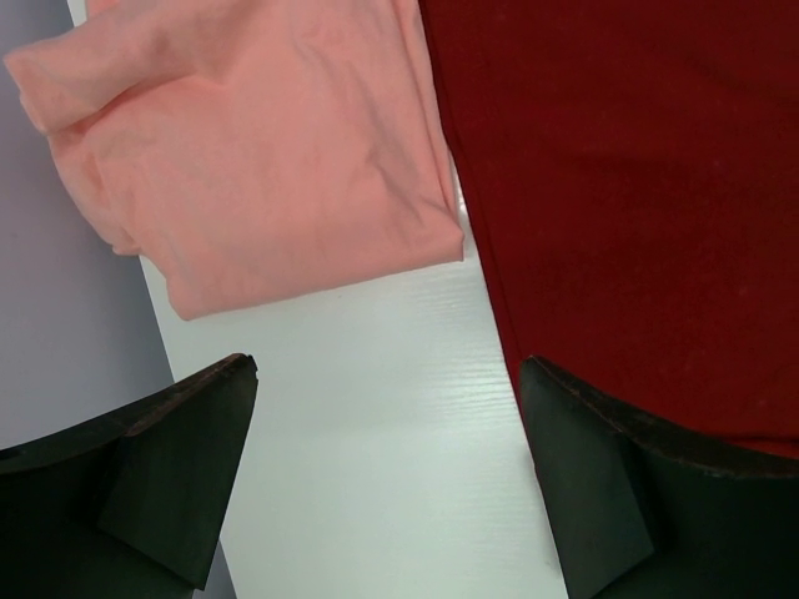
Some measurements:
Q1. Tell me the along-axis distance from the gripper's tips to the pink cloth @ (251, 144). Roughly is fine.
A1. 0.16 m

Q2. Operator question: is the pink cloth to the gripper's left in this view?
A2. Yes

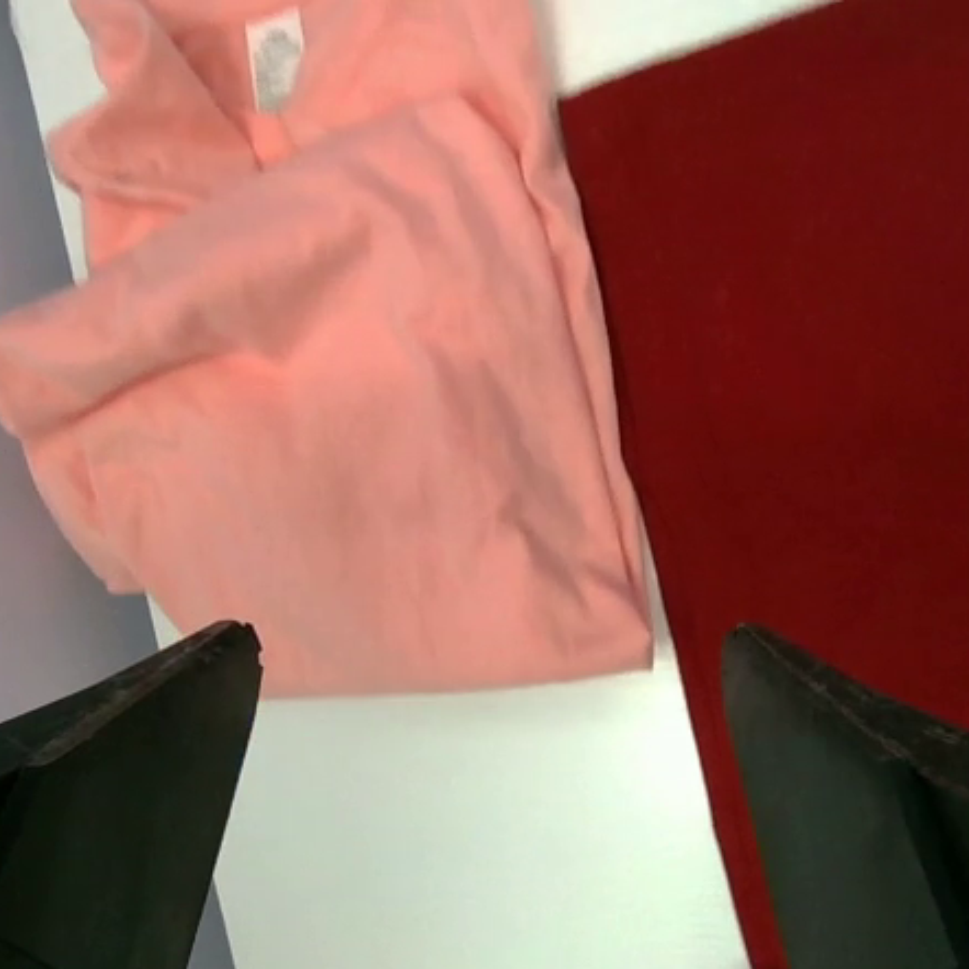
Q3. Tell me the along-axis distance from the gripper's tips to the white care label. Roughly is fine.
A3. 0.27 m

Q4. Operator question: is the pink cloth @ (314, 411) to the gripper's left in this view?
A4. Yes

